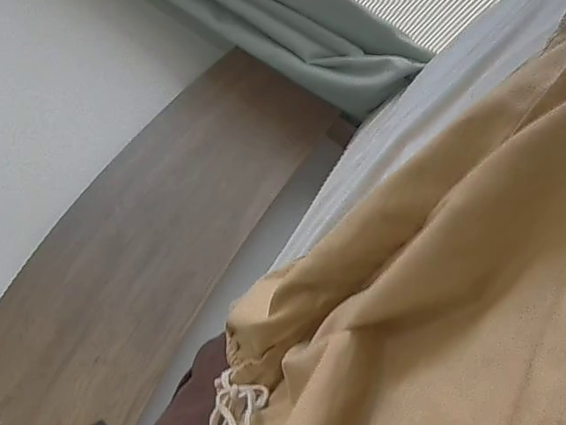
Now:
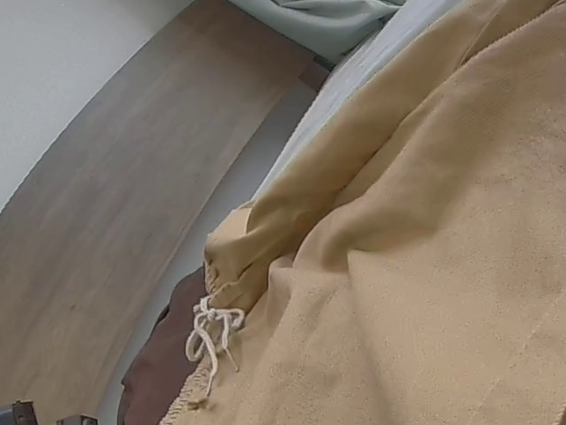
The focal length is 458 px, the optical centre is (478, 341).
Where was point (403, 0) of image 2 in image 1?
[428, 58]
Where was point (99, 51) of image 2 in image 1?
[128, 104]
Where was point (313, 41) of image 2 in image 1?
[339, 97]
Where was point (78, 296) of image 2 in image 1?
[102, 350]
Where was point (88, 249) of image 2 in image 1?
[113, 303]
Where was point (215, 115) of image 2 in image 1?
[242, 172]
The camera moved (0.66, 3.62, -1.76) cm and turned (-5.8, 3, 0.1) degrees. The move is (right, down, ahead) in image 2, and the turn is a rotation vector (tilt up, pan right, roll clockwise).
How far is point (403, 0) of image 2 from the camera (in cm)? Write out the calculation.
Match in image 1: (428, 58)
Lens distortion: too large to triangulate
Estimated depth ≈ 103.9 cm
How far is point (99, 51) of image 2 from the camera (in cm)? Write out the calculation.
Match in image 1: (128, 104)
Lens distortion: too large to triangulate
Estimated depth ≈ 82.5 cm
